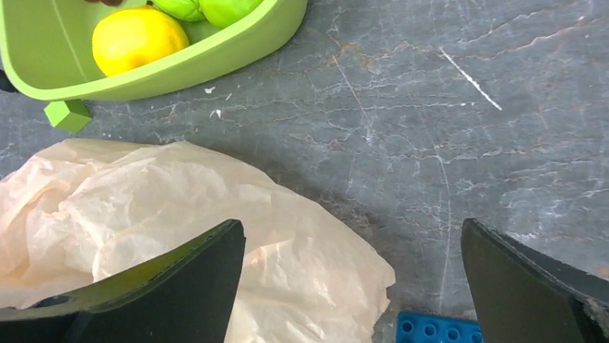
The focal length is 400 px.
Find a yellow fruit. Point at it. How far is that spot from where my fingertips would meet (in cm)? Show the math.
Where the fingertips would meet: at (352, 227), depth ≈ 14.9 cm
Yellow fruit: at (138, 34), depth ≈ 31.8 cm
Ahead = object depth − fingertip depth = 31.8 − 14.9 = 16.9 cm
Right of the fingertips ≈ -17.3 cm
Down from the fingertips ≈ -13.5 cm
Distance = √(ahead² + right² + down²) = √(16.9² + (-17.3)² + (-13.5)²) = 27.7 cm
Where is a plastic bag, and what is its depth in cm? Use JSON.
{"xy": [103, 202], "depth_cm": 24.4}
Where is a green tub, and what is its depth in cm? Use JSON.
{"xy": [46, 20], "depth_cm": 36.7}
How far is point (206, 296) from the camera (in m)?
0.112
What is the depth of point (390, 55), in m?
0.324
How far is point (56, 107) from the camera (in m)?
0.382
